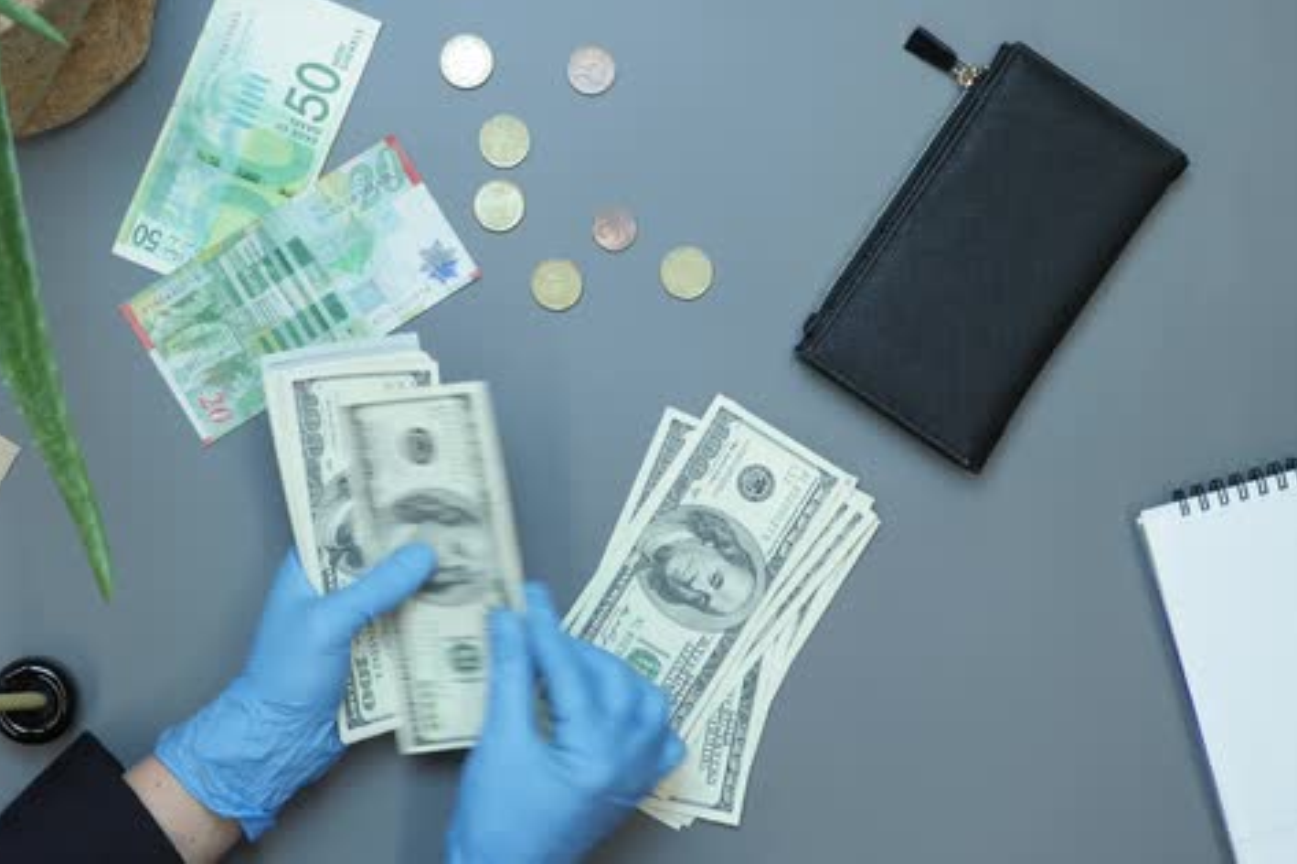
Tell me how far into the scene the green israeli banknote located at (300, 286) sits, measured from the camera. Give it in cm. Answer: Roughly 88.0 centimetres from the viewpoint.
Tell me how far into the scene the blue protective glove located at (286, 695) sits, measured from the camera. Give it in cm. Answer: Maybe 83.9 centimetres.
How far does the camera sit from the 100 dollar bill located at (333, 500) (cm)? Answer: The 100 dollar bill located at (333, 500) sits about 86.9 centimetres away.
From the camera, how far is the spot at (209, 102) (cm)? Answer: 88.0 centimetres.
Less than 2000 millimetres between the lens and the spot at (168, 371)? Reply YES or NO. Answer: YES.
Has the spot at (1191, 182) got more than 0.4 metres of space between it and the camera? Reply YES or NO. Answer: YES.
